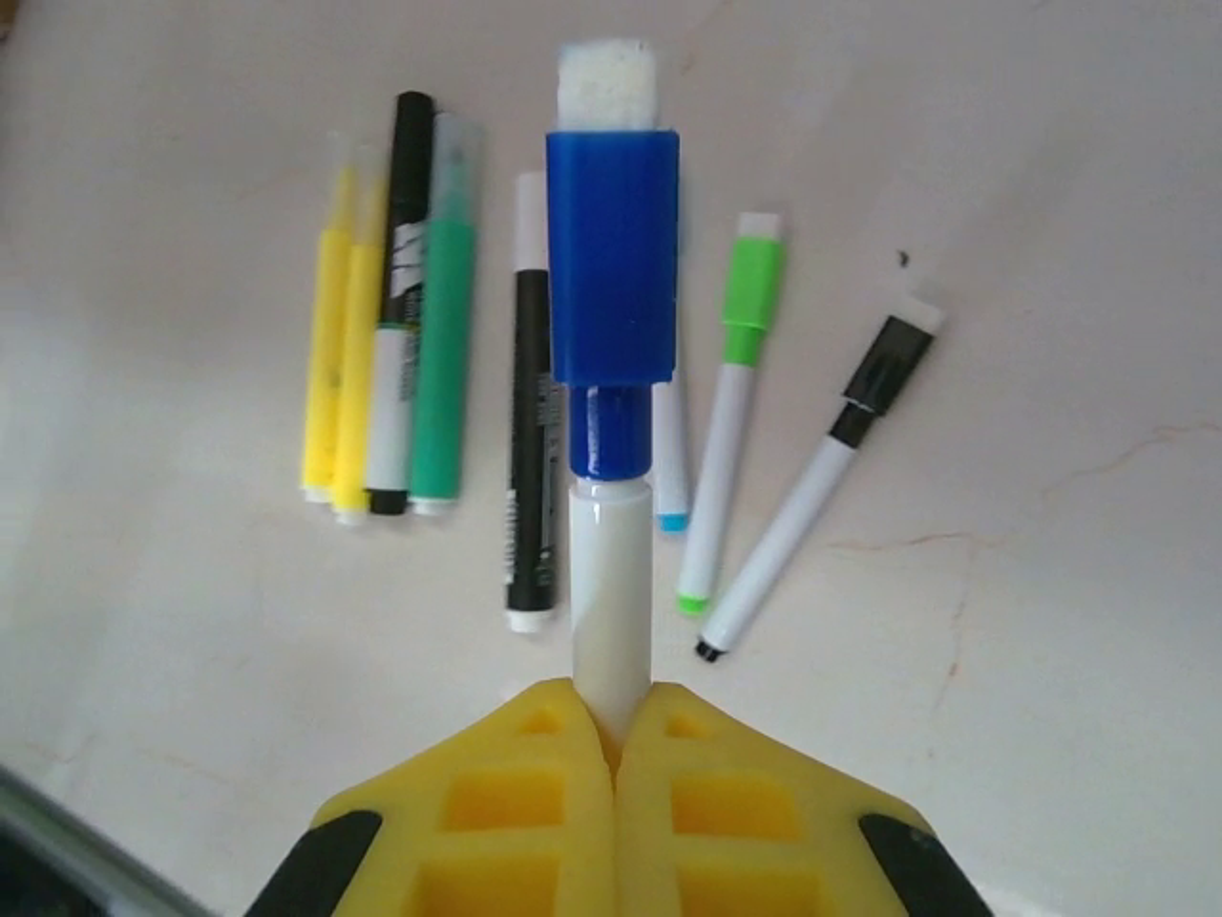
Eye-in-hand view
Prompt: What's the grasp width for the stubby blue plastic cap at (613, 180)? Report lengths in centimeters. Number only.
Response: 1.2

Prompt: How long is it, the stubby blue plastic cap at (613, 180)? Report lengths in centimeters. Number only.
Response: 3.3

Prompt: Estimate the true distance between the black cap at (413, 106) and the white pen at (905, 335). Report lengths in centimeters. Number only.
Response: 17.9

